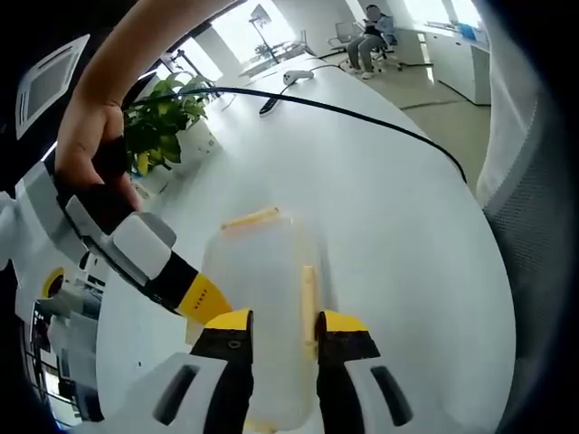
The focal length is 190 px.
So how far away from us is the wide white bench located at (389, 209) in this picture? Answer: 19.5 cm
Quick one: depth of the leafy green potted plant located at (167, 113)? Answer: 37.5 cm
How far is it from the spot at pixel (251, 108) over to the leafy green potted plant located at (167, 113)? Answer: 34.8 cm
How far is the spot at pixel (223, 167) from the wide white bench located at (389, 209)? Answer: 38.4 cm
